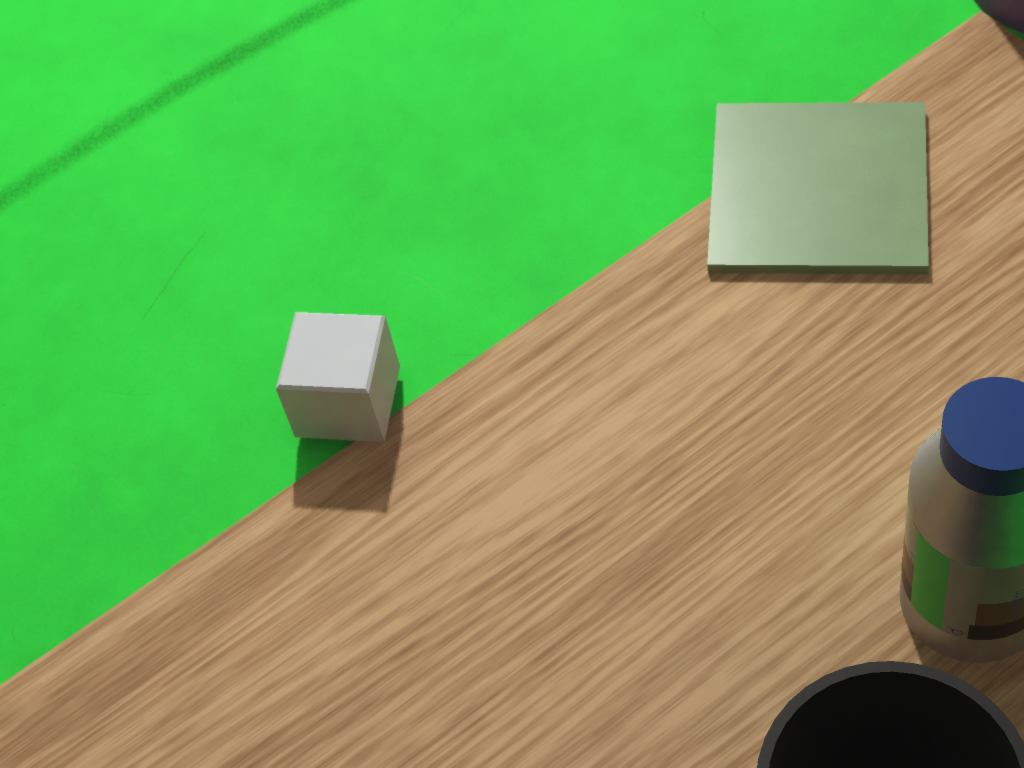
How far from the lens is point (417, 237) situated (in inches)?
28.00

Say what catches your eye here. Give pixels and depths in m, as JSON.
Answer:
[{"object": "block", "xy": [339, 376], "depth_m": 0.637}]

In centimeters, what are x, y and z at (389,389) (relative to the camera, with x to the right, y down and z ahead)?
(-4.2, 0.2, 66.0)

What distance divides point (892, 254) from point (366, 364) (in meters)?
0.19

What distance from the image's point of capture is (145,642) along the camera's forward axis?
2.050 feet

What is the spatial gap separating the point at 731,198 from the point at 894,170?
2.32 inches

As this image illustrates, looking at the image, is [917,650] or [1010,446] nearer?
[1010,446]

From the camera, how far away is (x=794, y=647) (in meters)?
0.60

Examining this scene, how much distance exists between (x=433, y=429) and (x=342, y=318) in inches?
1.92

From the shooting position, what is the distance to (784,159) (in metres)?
0.70

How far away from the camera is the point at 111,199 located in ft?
2.43

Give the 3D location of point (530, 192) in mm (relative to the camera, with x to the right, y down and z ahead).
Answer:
(7, -71, 717)

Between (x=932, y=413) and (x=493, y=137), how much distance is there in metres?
0.20

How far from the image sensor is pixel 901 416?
63.8cm

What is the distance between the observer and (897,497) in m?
0.62

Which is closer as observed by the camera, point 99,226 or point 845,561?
point 845,561

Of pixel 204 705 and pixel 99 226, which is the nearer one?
pixel 204 705

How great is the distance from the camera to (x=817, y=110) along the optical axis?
2.335ft
